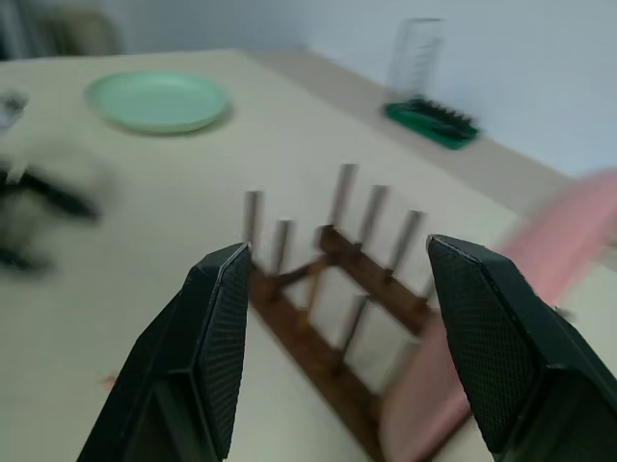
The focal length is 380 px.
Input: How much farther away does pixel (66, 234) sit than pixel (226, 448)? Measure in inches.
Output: Around 10.4 in.
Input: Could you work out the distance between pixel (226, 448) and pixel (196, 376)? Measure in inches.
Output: Around 0.9 in.
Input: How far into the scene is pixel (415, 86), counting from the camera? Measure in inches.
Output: Around 28.2 in.
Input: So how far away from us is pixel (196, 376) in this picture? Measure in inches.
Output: Around 2.4 in.
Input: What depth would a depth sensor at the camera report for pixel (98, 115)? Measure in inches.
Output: Around 19.9 in.
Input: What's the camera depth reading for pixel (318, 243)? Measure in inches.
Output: Around 14.8 in.
